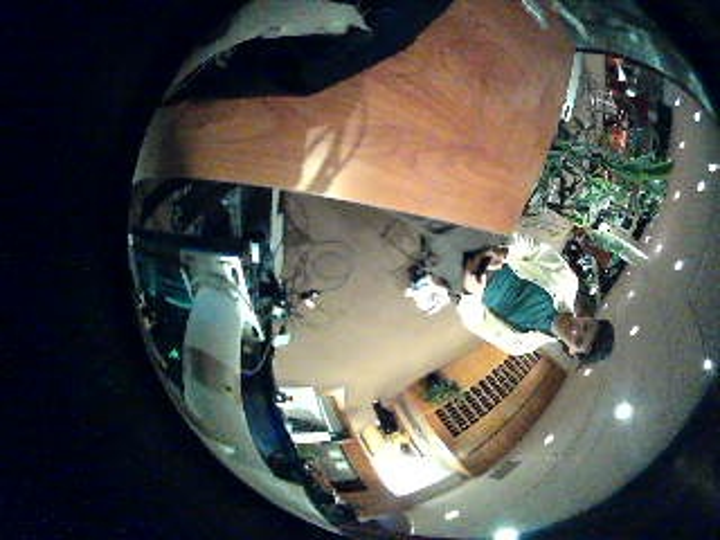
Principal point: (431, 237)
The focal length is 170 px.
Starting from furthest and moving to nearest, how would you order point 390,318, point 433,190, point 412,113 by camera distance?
point 390,318 > point 433,190 > point 412,113

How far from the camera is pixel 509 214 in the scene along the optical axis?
0.325 meters

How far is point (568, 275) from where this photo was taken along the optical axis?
63.2 cm

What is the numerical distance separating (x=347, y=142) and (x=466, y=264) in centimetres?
53.1

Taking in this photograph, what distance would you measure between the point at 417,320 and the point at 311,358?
122.9 cm

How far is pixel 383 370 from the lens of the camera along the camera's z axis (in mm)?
2091

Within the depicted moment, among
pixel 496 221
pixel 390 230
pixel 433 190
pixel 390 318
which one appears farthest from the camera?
pixel 390 318

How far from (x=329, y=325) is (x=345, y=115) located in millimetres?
1543

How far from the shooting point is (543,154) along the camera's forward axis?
11.66 inches

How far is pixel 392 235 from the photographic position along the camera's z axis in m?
1.114

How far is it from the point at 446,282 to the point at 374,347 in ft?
5.314

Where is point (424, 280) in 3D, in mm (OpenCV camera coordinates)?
(-59, 308, 1206)

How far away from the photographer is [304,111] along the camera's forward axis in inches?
3.72

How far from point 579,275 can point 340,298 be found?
6331mm

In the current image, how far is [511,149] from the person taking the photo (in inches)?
9.44

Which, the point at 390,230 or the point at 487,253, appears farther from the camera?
the point at 390,230

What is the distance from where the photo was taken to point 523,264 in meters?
0.725

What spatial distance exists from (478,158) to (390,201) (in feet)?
0.437

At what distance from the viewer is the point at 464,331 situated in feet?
9.760

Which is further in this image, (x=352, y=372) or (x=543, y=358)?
(x=543, y=358)

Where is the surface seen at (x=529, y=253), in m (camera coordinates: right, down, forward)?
(0.473, 0.074, 0.748)

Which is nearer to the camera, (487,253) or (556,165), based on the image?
(487,253)

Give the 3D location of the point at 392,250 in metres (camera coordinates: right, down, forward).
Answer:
(-0.280, 0.092, 1.173)
